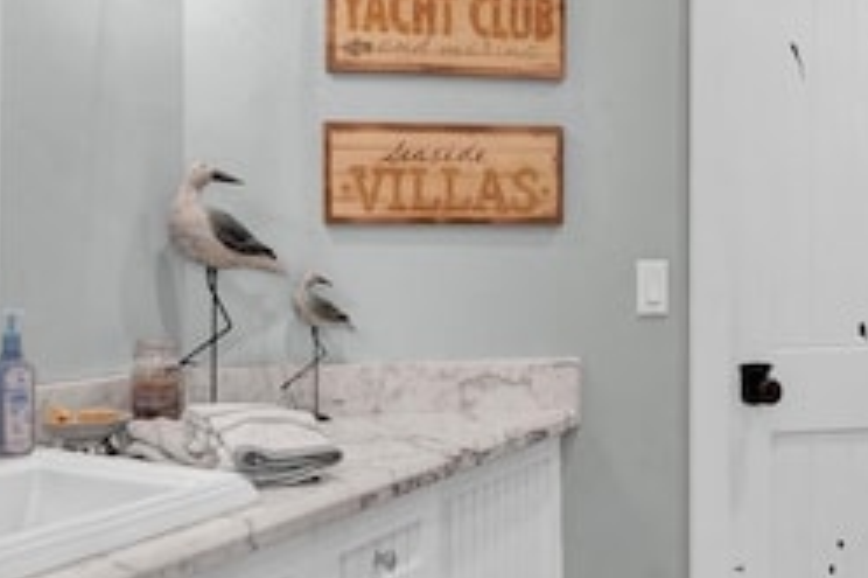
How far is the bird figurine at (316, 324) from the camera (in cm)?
213.6
